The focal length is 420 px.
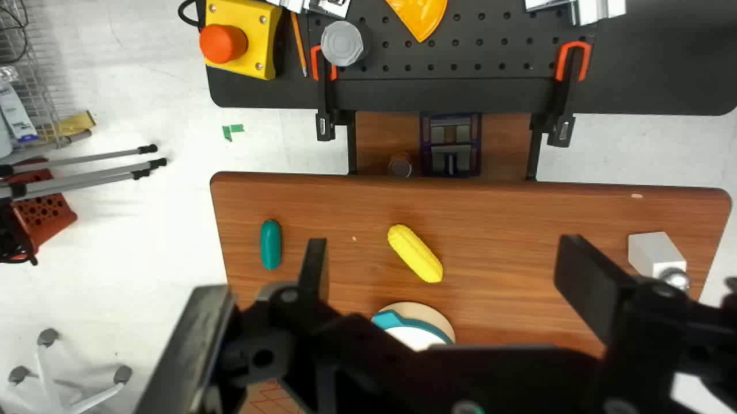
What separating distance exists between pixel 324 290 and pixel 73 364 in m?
2.587

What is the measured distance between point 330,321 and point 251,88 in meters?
0.499

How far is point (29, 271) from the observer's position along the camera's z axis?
1.896 meters

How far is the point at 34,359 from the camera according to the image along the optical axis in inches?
84.67

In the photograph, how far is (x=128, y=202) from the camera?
162.4 centimetres

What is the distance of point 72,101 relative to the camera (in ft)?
4.836

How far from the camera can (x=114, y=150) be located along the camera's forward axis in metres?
1.527

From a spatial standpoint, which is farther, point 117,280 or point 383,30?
point 117,280

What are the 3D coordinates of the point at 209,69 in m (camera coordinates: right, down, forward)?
(-0.203, -0.177, 0.537)

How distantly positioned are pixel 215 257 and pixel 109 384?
43.96 inches

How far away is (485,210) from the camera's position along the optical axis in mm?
500

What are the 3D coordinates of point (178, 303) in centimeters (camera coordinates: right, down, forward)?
(-82.6, 41.2, 182.4)

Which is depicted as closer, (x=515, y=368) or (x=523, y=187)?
(x=515, y=368)

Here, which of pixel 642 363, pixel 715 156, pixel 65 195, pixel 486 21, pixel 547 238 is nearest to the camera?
pixel 642 363

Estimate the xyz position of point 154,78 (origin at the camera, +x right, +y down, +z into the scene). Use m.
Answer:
(-0.700, -0.424, 1.373)

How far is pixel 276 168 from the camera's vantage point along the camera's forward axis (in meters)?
1.443

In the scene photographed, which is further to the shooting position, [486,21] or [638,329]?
[486,21]

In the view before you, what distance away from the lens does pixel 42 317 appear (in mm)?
2011

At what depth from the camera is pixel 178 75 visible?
1.354m

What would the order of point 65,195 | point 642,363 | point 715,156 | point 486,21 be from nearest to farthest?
point 642,363 < point 486,21 < point 715,156 < point 65,195

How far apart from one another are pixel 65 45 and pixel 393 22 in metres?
1.416

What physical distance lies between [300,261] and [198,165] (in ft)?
3.501

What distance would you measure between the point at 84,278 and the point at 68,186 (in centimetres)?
75.5
